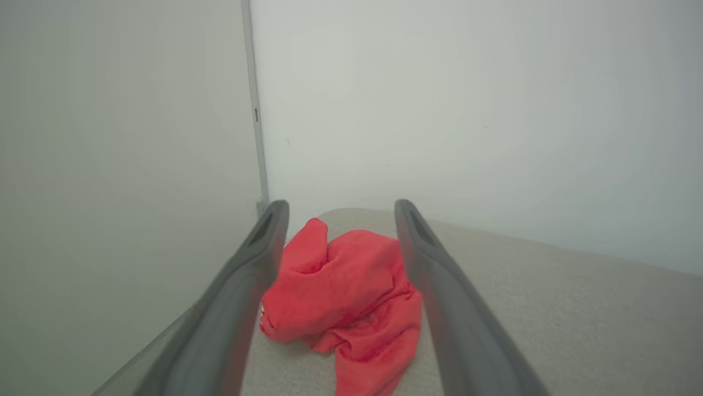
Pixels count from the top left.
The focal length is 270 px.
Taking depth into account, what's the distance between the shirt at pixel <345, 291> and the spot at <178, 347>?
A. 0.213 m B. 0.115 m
A
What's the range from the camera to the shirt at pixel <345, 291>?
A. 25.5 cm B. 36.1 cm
A
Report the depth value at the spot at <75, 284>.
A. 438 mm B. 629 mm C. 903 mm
A
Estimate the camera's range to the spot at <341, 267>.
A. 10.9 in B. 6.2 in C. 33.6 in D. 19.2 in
A
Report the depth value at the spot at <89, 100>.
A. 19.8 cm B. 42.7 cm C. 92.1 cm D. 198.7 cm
B
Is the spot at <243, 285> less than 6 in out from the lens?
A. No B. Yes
B
